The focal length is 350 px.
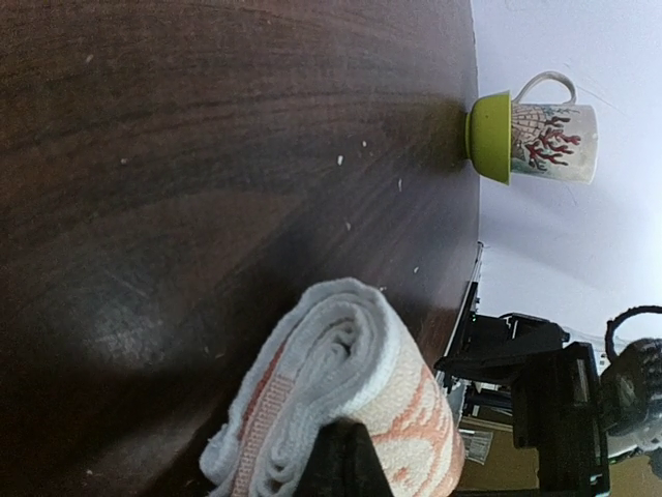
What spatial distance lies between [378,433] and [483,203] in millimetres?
593

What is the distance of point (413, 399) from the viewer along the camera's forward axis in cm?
9.8

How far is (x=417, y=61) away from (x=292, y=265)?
162 mm

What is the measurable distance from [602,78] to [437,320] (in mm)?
489

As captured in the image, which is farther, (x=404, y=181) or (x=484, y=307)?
(x=484, y=307)

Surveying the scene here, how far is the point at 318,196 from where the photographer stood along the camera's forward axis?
112 mm

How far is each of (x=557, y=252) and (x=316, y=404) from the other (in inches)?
25.46

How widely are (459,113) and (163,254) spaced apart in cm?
33.6

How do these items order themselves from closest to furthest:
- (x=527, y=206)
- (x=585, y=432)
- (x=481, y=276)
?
(x=585, y=432) → (x=527, y=206) → (x=481, y=276)

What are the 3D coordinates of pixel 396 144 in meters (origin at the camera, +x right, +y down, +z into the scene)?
(0.029, -0.058, 0.170)

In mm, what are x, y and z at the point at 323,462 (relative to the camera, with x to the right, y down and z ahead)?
(-4, 46, 70)

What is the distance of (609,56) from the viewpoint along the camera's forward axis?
376 mm

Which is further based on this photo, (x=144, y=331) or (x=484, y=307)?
(x=484, y=307)

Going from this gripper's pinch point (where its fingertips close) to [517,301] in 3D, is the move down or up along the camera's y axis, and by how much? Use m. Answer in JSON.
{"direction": "down", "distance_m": 0.036}

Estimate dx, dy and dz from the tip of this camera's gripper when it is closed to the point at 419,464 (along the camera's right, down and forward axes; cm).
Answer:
(2.7, 1.8, 1.2)

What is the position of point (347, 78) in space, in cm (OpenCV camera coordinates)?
(0.3, -6.7, 11.8)

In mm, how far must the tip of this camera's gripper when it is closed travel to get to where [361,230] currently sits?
83

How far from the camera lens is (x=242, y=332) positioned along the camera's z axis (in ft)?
0.286

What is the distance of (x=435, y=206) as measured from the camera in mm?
260

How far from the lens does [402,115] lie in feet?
0.568

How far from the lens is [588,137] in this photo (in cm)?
27.9

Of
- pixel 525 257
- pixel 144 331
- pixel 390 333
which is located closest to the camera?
pixel 144 331

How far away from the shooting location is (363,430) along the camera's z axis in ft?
0.276

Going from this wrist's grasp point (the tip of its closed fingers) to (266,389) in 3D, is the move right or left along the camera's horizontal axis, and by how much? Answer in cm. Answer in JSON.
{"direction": "left", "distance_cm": 2.0}

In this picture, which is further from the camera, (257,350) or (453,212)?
(453,212)

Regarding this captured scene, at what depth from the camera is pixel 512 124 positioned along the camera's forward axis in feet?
1.053

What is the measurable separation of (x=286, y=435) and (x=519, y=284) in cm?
67.8
